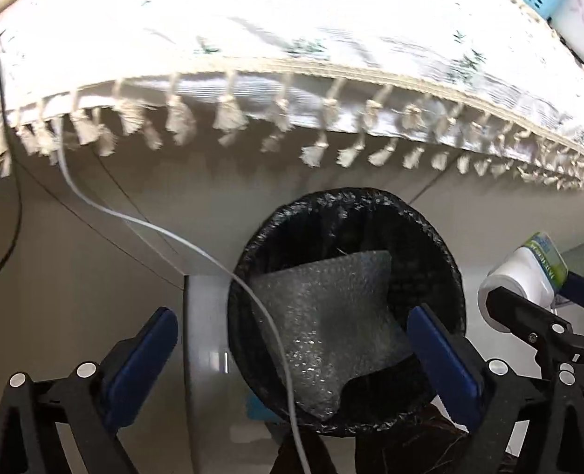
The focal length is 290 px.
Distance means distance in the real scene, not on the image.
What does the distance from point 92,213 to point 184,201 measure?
0.125 m

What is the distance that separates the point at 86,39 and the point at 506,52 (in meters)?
0.284

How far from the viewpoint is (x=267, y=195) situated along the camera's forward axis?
34.8cm

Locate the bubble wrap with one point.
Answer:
[326, 322]

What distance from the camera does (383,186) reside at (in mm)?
341

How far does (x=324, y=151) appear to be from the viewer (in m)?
0.206

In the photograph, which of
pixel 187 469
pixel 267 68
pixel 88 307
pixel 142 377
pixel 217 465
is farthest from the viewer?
pixel 217 465

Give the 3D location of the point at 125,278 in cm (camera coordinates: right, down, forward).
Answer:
(-26.6, 6.7, 40.1)

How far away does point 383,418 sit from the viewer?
249 millimetres

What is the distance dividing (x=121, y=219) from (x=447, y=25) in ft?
1.511

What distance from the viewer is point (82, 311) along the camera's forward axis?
26.9 centimetres

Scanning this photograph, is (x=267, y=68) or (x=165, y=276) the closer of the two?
(x=267, y=68)

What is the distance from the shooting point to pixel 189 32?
113 mm

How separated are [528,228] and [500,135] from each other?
52.1 cm

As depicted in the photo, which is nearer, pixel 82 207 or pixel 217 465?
pixel 82 207

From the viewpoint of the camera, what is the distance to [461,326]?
296mm

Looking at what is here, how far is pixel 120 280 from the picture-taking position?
38.0 cm

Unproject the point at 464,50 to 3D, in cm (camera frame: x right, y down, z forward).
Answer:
(11.0, -11.9, 12.9)
